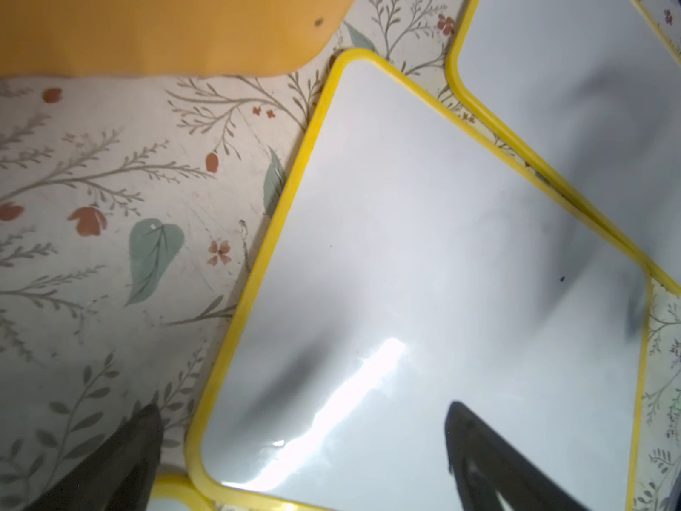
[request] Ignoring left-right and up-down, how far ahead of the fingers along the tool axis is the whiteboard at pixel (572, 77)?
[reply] Estimated 19.5 centimeters.
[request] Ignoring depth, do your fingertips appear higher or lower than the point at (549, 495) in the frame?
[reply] The fingertips are higher in the frame.
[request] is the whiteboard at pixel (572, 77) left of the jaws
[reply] No.
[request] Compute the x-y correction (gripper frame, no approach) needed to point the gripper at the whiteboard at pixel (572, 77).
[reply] Go 21.2 centimeters to the right and 10.3 centimeters up.
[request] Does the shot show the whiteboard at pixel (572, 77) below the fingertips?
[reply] No.
